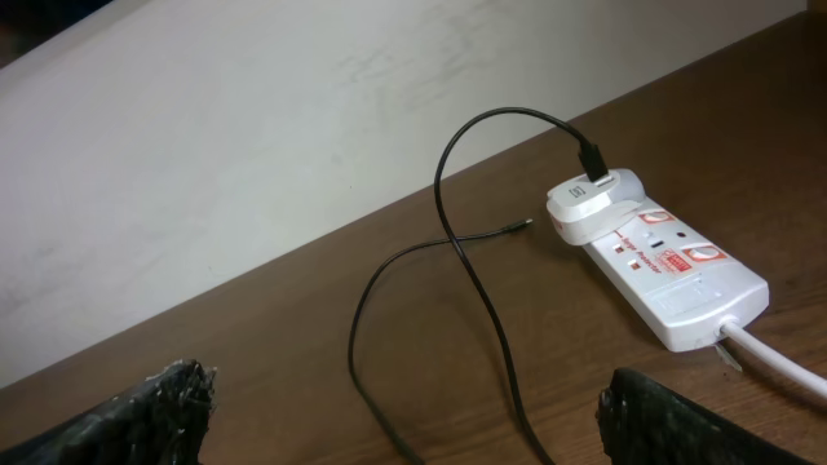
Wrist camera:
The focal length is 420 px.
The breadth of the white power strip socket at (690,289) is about 6.9cm.
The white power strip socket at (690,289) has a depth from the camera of 25.5cm.
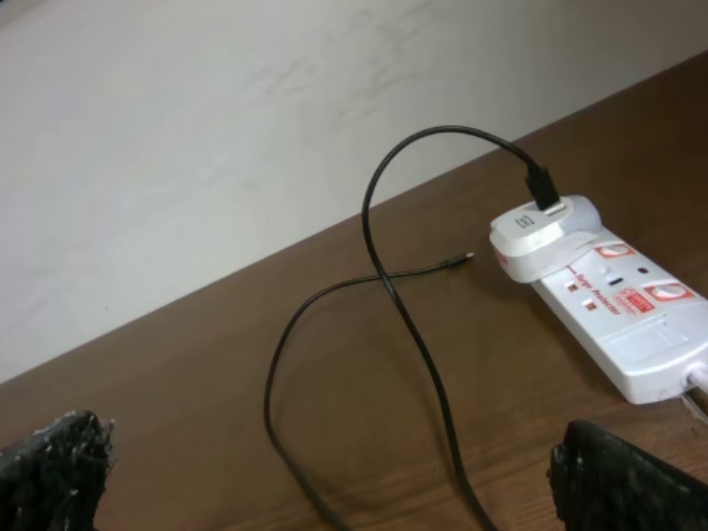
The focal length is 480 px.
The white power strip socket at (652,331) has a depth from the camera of 25.8cm.
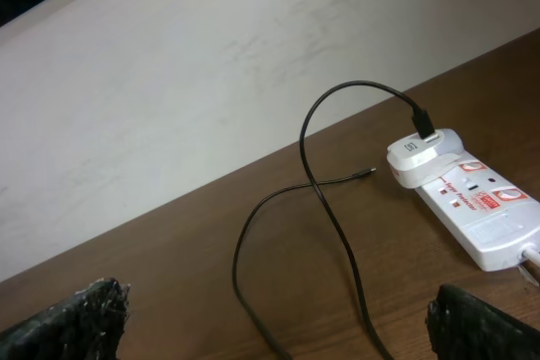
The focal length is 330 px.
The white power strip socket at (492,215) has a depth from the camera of 26.3cm.
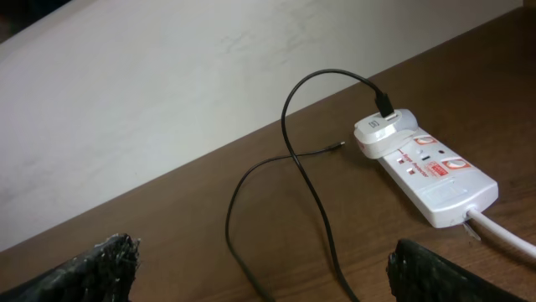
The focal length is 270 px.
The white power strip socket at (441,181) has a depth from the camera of 26.3cm.
